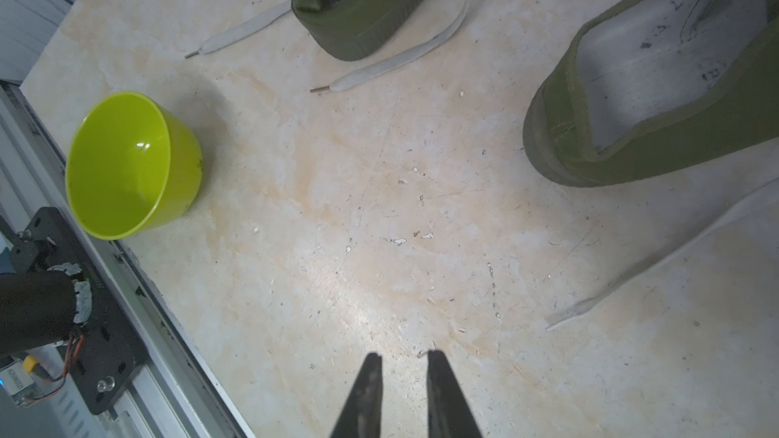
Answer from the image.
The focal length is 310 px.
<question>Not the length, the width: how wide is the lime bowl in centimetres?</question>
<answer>11.1</answer>
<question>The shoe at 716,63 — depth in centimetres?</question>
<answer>18.4</answer>
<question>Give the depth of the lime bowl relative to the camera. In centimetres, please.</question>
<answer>29.4</answer>
